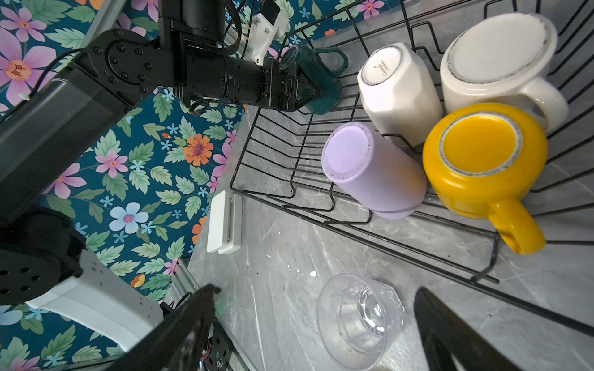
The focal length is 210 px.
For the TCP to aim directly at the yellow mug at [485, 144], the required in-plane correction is 5.3 inches right and 1.5 inches up.
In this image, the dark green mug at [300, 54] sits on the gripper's left.
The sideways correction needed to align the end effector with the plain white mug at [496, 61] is 6.7 inches right.
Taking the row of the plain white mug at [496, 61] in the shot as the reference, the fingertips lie below it.
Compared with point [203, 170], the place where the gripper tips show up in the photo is lower.
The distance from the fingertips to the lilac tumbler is 4.8 inches.
